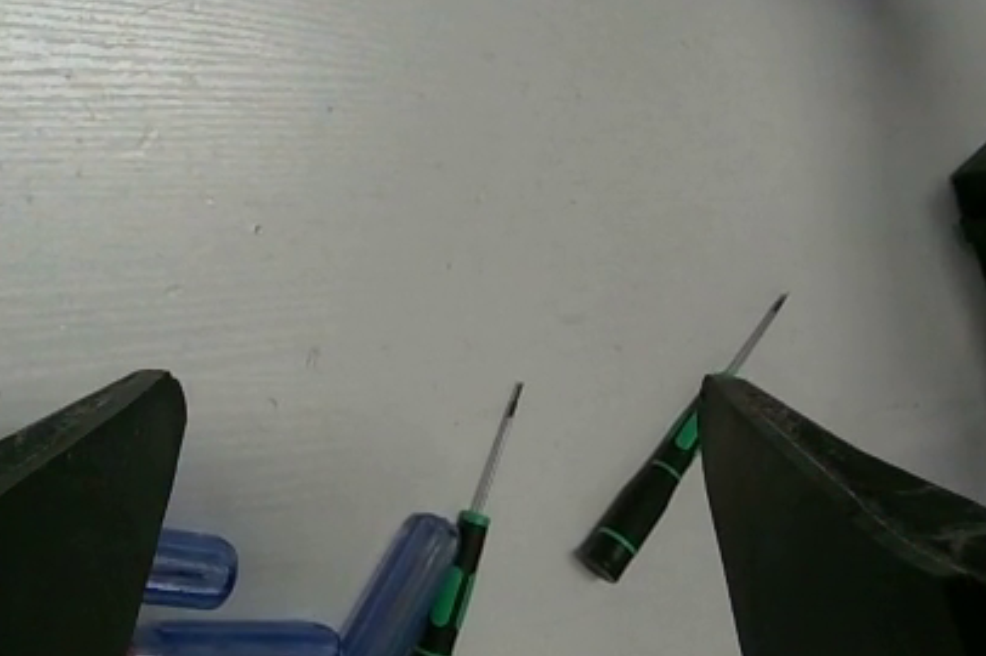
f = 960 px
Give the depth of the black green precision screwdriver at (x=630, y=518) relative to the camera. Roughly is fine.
~0.37 meters

